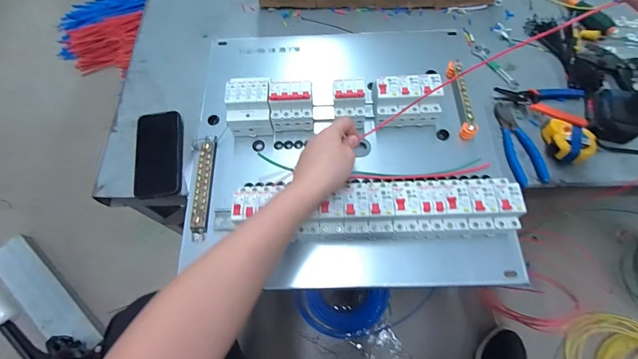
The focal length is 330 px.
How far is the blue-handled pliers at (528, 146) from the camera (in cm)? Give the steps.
Opposite edges: (505, 103), (541, 182)
Real span across the line of sight ≈ 15.4 cm
Apparent span = √((541 − 505)² + (182 − 103)²) = 87 px
Depth = focal length × real span ÷ apparent span = 330 × 15.4 ÷ 87 = 58.4 cm
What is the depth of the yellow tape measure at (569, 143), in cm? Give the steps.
Opposite edges: (541, 138), (596, 138)
Real span across the line of sight ≈ 9.5 cm
Apparent span = 596 − 541 = 55 px
Depth = focal length × real span ÷ apparent span = 330 × 9.5 ÷ 55 = 57.0 cm
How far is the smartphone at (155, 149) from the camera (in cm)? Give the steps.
Opposite edges: (159, 112), (157, 197)
Real span across the line of sight ≈ 15.4 cm
Apparent span = √((159 − 157)² + (197 − 112)²) = 85 px
Depth = focal length × real span ÷ apparent span = 330 × 15.4 ÷ 85 = 59.8 cm
